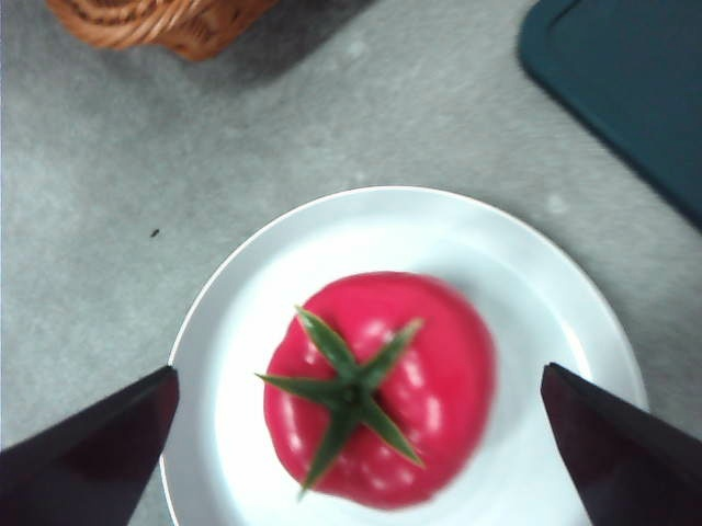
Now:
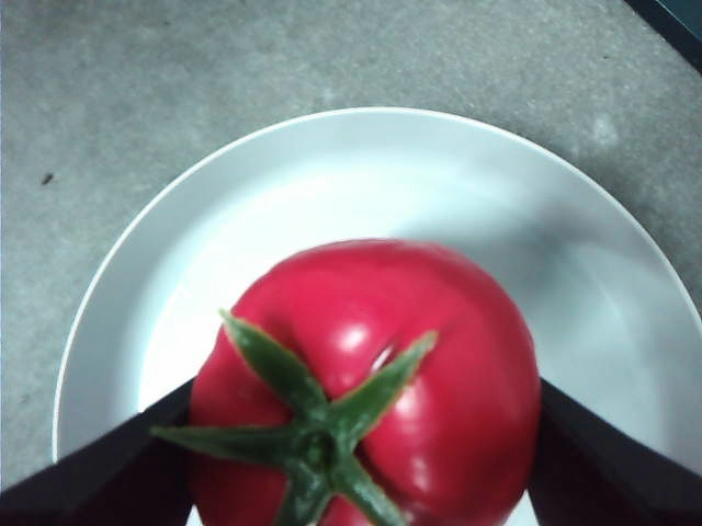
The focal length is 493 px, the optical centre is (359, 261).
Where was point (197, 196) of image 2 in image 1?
[268, 245]
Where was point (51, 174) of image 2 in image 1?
[157, 230]
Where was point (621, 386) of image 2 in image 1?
hidden
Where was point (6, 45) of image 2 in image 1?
[127, 137]
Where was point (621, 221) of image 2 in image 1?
[564, 265]
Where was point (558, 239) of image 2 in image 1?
[523, 278]
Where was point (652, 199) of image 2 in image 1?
[591, 251]
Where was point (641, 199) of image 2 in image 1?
[584, 251]
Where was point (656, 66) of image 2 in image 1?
[592, 158]
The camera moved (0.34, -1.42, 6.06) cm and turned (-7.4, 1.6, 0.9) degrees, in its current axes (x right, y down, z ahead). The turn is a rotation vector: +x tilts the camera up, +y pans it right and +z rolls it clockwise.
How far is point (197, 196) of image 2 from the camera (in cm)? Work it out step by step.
Match in image 1: (268, 245)
Lens distortion: small
Corrected for the turn = (268, 245) rotated by (7.4, -1.6, -0.9) degrees = (252, 182)
Parallax in x = 252 - 197 = 55 px
Pixels from centre = 252 - 359 = -107 px
Depth = (focal length * move right - pixels from centre * move ahead) / parallax = (493 * 0.34 - (-107) * 6.06) / 55 = (167.62 - (-648.42)) / 55 = 816.04 / 55 = 14.8 cm
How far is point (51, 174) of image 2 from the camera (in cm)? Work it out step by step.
Match in image 1: (157, 230)
Lens distortion: small
Corrected for the turn = (157, 230) rotated by (7.4, -1.6, -0.9) degrees = (136, 168)
Parallax in x = 136 - 51 = 85 px
Pixels from centre = 136 - 359 = -223 px
Depth = (focal length * move right - pixels from centre * move ahead) / parallax = (493 * 0.34 - (-223) * 6.06) / 85 = (167.62 - (-1351.38)) / 85 = 1519 / 85 = 17.9 cm
